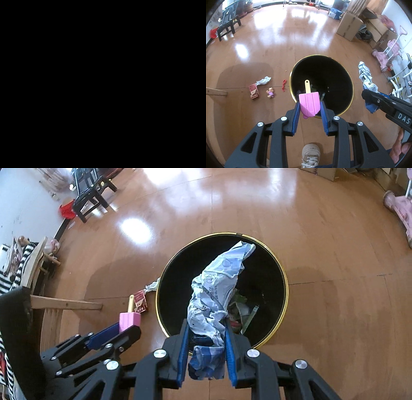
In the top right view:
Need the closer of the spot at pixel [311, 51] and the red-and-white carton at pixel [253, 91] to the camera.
The red-and-white carton at pixel [253, 91].
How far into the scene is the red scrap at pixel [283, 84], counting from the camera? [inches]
Around 19.1 in.
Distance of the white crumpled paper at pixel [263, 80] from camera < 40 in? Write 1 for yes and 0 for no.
1
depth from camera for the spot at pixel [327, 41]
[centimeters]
Around 79.1 cm.
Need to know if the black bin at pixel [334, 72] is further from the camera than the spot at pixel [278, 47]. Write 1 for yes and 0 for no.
0
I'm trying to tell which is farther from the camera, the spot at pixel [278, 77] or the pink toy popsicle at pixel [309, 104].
The spot at pixel [278, 77].
